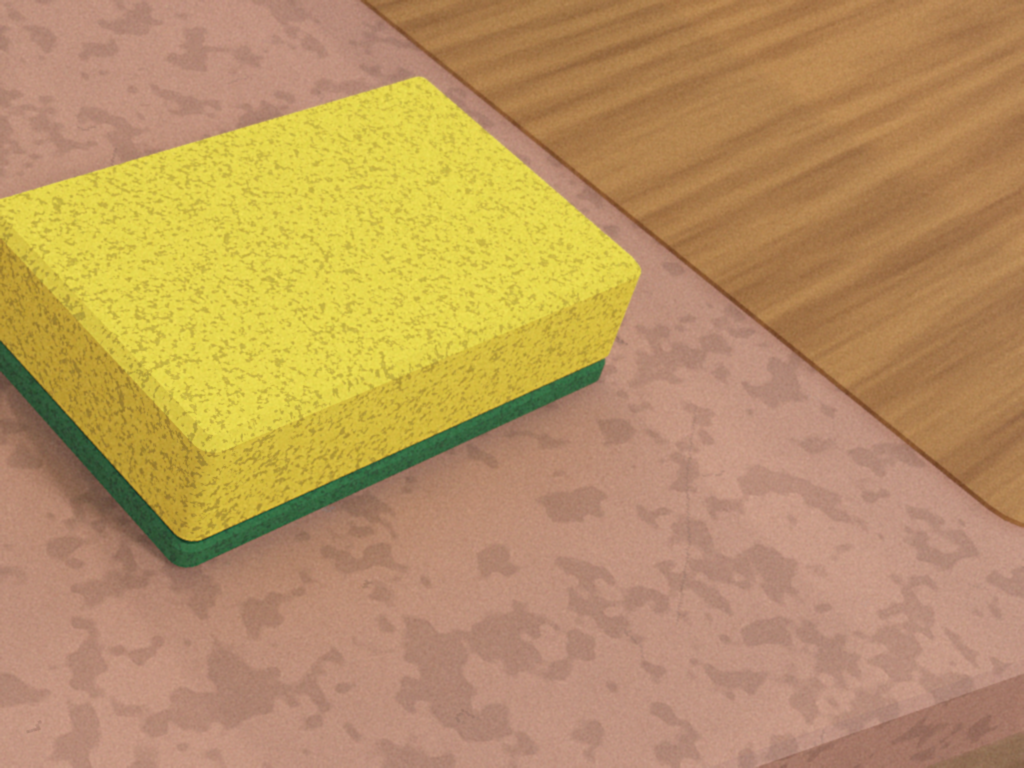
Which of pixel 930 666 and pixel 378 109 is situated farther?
pixel 378 109

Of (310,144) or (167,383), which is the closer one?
(167,383)

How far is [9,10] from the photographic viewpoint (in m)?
0.455

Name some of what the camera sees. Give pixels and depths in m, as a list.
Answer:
- sponge [298, 310]: 0.355 m

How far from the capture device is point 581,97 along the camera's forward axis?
48.8 centimetres

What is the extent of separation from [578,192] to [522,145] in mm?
19

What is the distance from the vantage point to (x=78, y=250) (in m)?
0.352

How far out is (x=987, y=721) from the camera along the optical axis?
0.393 meters

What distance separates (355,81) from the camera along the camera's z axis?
470 mm

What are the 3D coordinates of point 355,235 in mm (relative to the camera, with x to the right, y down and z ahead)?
(-30, -28, 375)

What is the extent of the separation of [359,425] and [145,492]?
3.9 cm

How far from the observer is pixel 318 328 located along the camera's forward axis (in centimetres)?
35.3

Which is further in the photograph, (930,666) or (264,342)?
(930,666)

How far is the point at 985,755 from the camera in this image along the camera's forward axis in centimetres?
167.3

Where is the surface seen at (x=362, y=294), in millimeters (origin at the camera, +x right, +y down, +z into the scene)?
(-27, -16, 363)

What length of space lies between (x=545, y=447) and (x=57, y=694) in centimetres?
11.5

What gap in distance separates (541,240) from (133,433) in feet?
0.307

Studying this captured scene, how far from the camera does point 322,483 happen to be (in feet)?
1.175
